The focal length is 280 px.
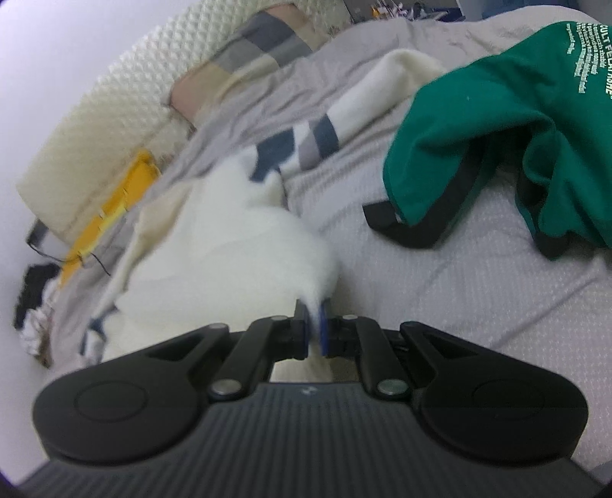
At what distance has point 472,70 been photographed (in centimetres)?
23.3

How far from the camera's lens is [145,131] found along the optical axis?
96.3 cm

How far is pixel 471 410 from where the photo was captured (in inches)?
1.72

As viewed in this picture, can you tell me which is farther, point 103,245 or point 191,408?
point 103,245

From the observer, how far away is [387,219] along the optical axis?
27.5cm

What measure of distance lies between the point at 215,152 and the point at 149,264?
14.12 inches

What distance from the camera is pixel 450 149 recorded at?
215 millimetres

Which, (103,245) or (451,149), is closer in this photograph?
(451,149)

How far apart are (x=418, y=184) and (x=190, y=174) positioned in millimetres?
628

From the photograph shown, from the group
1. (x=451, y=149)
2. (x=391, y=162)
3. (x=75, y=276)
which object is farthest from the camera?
(x=75, y=276)

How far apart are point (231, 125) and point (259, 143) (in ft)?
0.83

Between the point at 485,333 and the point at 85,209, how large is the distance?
136.6 centimetres

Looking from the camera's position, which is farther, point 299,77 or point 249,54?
point 249,54

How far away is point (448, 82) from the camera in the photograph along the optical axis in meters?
0.24

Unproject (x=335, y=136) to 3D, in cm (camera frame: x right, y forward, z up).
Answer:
(3.6, 42.0, 15.9)

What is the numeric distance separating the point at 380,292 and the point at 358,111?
313 millimetres

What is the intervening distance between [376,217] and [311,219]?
0.287ft

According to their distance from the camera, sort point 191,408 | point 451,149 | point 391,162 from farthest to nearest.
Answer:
point 391,162 > point 451,149 > point 191,408

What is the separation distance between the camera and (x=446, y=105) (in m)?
0.22

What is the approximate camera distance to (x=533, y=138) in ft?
0.59

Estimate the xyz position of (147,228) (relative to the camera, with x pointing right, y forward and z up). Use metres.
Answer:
(-0.360, 0.545, 0.022)

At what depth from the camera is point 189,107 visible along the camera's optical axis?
895 millimetres

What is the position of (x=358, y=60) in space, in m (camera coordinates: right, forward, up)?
(0.124, 0.645, 0.477)
